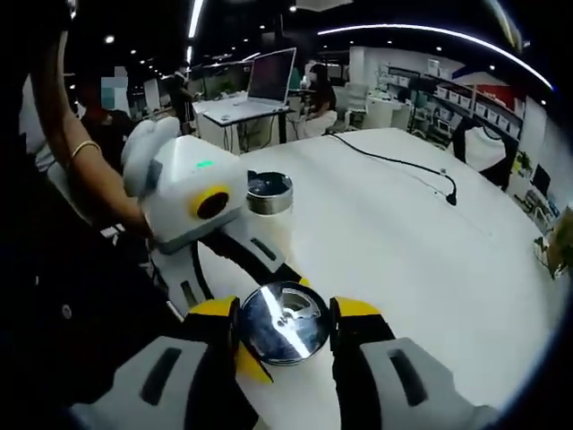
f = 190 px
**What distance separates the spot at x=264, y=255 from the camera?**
0.16 m

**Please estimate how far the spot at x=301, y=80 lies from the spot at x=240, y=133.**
0.92 m

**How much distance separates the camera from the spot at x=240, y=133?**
1.98 m

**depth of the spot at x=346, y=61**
3.80 m

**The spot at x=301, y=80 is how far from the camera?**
1.60 m

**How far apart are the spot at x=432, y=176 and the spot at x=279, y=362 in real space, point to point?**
0.67 m

